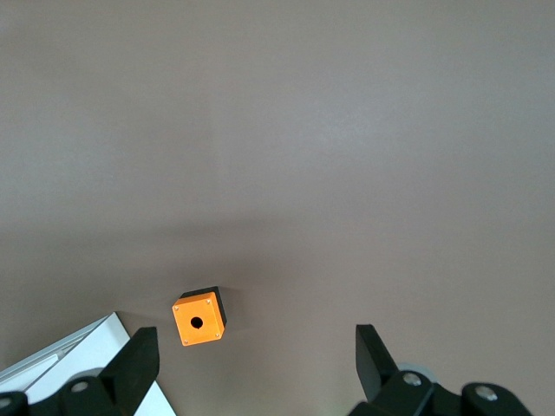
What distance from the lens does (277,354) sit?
2.144 feet

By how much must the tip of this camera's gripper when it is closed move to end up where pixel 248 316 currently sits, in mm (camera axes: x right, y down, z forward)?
(-49, 147, 481)

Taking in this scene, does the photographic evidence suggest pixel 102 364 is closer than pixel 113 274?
Yes

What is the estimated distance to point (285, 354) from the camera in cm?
65.3

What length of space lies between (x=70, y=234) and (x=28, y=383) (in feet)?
0.822

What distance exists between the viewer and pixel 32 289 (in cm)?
64.5

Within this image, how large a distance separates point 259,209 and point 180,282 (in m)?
0.207

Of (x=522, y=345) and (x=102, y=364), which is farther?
(x=522, y=345)

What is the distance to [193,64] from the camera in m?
0.587

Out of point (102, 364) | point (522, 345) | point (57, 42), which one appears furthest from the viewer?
point (522, 345)

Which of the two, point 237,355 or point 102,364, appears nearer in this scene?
point 102,364

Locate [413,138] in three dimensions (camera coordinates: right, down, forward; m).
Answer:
(0.237, -0.127, 0.594)

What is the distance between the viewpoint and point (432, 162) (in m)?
0.599

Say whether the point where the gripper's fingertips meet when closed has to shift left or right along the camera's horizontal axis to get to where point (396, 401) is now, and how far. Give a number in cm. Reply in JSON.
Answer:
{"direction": "right", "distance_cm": 4.4}

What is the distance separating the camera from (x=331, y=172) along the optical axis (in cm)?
60.6

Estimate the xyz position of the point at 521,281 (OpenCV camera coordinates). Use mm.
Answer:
(453, 135, 623)

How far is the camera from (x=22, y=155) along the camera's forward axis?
0.613 m

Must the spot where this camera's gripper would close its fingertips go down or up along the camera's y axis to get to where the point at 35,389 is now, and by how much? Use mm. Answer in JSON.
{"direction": "down", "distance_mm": 171}

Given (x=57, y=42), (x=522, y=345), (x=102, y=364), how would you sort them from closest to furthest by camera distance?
(x=102, y=364)
(x=57, y=42)
(x=522, y=345)

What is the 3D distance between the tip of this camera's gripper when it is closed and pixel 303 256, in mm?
467

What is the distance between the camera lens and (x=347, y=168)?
0.604 m

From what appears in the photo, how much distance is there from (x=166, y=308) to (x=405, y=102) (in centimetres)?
58.3

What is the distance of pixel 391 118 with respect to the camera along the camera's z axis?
1.937 feet

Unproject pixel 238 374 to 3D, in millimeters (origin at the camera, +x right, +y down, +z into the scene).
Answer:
(-81, 328, 661)

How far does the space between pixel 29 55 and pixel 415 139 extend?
70.1cm

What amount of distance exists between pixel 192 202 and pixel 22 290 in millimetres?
381

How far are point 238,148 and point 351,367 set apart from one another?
47.4cm
